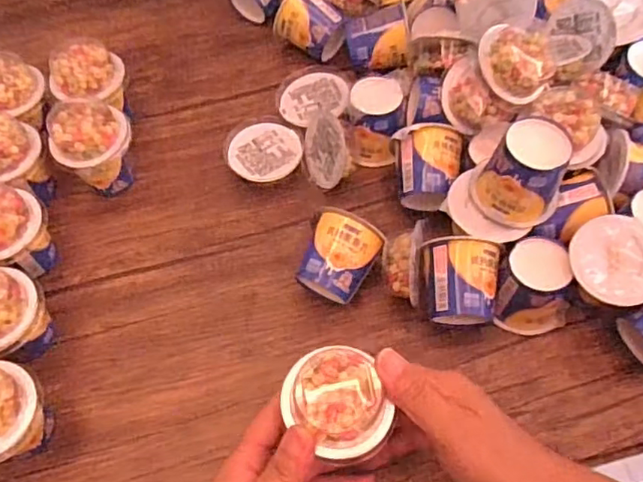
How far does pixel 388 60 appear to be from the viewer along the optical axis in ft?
1.944

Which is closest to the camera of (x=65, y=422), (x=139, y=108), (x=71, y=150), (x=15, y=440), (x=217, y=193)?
(x=15, y=440)

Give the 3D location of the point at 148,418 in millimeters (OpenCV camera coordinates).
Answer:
(-136, 141, 443)

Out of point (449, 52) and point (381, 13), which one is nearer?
point (449, 52)

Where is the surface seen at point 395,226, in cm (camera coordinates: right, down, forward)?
(6.7, -1.1, 52.6)

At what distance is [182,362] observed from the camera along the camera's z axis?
1.538 feet

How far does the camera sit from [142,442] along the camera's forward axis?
43.4 centimetres

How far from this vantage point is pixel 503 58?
1.530 ft

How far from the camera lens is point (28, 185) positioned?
0.502 metres

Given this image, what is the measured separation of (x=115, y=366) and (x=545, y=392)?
0.343 meters

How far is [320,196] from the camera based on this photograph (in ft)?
1.792

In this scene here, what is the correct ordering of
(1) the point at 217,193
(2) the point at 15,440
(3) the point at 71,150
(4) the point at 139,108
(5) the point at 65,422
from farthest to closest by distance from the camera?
(4) the point at 139,108 → (1) the point at 217,193 → (3) the point at 71,150 → (5) the point at 65,422 → (2) the point at 15,440

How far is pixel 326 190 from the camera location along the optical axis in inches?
21.72

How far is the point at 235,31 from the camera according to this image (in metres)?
0.668

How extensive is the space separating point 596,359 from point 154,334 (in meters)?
0.359

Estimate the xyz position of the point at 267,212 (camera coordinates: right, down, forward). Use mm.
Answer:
(-51, -25, 536)

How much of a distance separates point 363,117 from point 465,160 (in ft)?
0.321

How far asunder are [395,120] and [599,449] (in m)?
0.316

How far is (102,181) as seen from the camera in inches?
20.72

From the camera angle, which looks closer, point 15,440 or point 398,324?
point 15,440

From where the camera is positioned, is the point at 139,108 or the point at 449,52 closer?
the point at 449,52

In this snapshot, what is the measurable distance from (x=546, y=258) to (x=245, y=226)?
0.258 meters

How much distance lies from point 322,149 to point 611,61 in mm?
278
